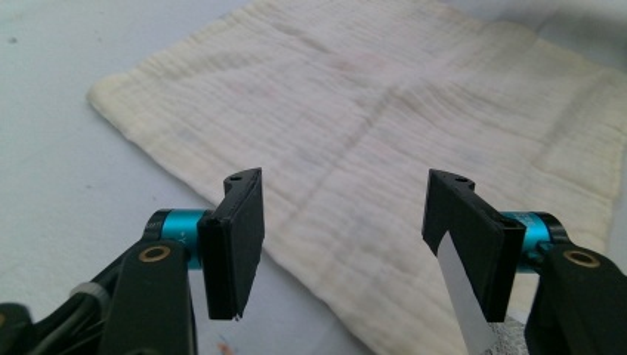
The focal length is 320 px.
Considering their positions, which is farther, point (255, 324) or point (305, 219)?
point (305, 219)

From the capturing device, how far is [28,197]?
0.161m

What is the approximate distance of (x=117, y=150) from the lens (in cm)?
18.2

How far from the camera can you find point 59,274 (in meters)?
0.141

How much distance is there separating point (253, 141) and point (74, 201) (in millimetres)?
97

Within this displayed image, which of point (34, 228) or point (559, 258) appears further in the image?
point (34, 228)

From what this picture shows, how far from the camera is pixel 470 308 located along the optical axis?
0.258 ft

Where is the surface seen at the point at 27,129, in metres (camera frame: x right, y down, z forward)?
(-0.168, -0.028, 0.187)

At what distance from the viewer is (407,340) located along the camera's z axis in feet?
0.443

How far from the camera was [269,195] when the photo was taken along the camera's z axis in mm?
171

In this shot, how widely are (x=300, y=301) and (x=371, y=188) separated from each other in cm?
7.2

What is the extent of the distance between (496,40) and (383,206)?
208 millimetres

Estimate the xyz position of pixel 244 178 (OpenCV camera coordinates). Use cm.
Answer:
(-2.1, 0.0, 9.5)

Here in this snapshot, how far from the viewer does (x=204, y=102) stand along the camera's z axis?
20.8 cm

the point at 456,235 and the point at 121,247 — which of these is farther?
the point at 121,247

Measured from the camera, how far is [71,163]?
0.175 meters

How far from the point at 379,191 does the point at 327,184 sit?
29mm

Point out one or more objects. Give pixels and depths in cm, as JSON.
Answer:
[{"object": "cloth", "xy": [370, 126], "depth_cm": 20.6}, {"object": "label", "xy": [457, 295], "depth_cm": 8.5}]
